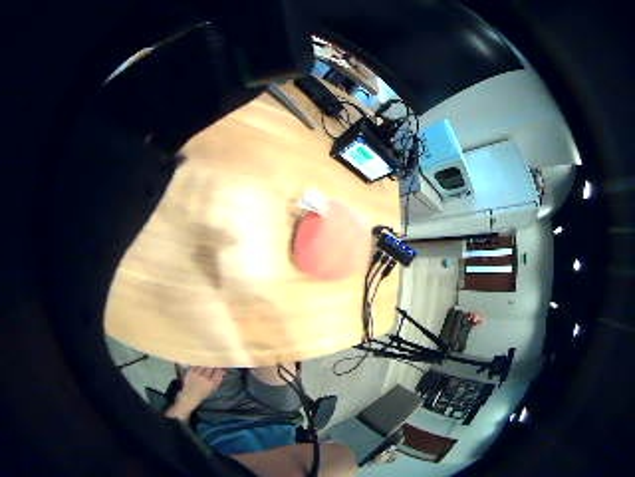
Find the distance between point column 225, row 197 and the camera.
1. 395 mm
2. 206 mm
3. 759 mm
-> 2
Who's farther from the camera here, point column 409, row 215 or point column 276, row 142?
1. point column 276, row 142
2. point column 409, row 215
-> 2
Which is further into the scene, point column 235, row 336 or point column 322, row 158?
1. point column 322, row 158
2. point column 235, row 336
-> 1
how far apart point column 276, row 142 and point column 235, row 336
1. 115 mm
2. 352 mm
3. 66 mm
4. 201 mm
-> 2
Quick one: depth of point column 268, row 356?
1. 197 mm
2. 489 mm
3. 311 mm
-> 1
